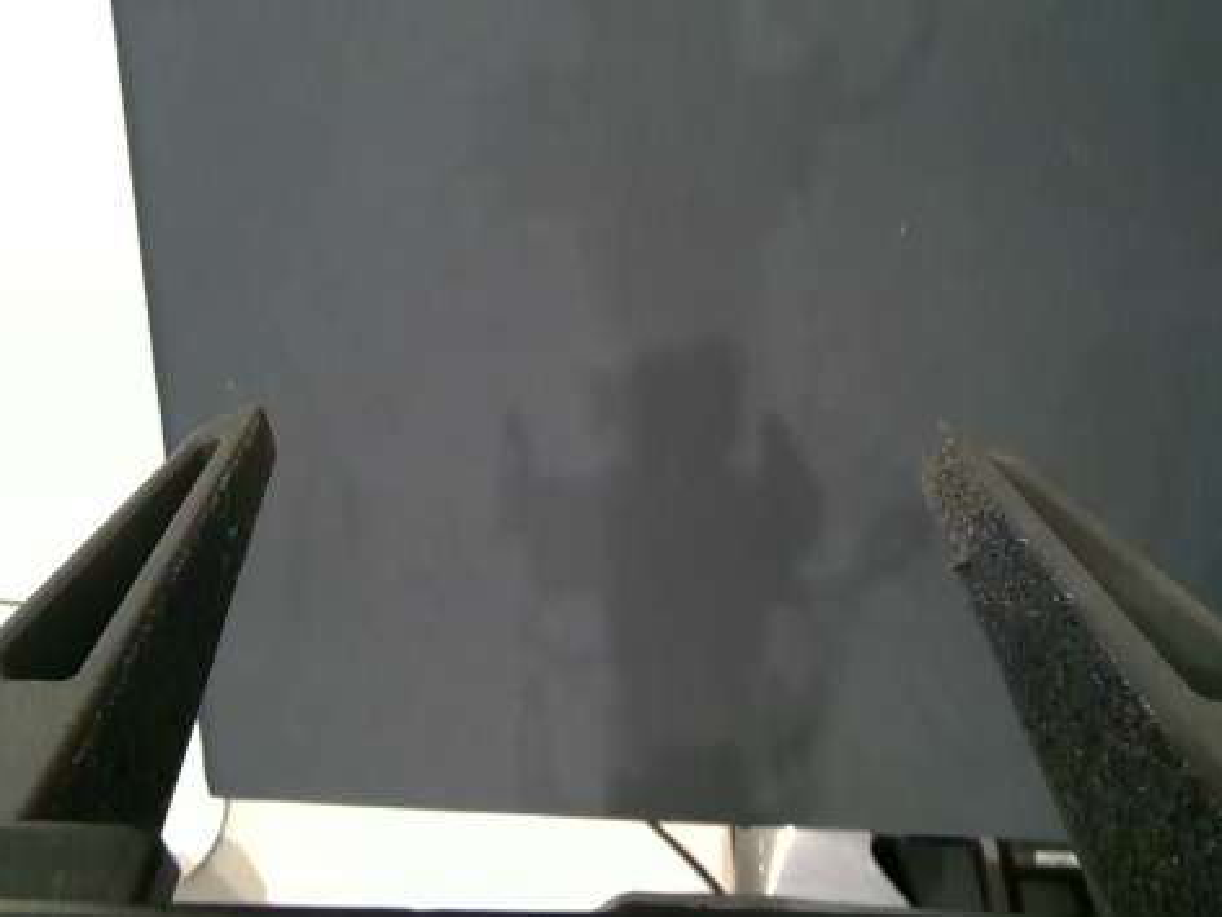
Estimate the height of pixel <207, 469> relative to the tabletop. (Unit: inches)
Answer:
10.0 inches
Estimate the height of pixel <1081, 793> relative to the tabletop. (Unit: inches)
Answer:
10.3 inches
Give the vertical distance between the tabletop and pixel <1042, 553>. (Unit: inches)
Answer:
9.9 inches
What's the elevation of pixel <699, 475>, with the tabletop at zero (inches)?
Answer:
0.0 inches
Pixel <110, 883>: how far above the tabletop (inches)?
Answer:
11.9 inches
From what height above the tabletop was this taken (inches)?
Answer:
13.9 inches
